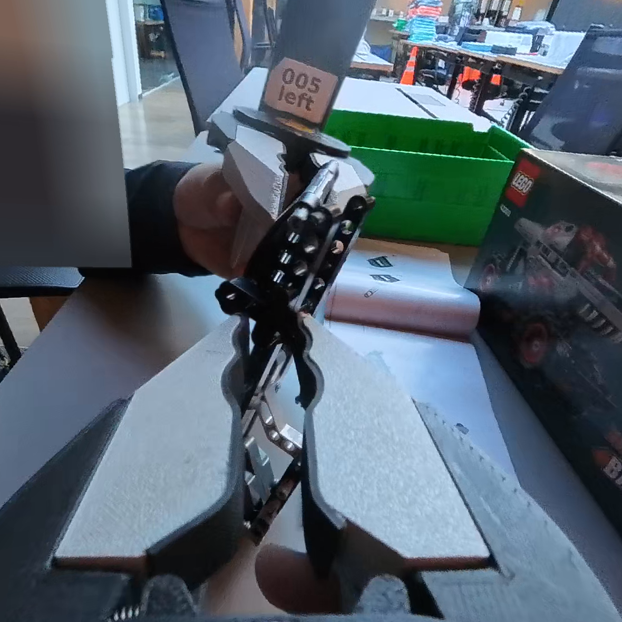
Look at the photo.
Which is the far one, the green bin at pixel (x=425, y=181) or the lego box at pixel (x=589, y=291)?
The green bin
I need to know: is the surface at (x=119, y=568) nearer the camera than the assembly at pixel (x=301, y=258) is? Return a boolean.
True
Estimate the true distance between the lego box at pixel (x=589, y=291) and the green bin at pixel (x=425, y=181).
26.4 cm
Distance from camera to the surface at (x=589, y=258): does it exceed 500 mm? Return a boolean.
False
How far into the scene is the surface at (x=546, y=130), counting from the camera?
173.6 cm
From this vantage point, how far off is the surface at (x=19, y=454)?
22.4 cm
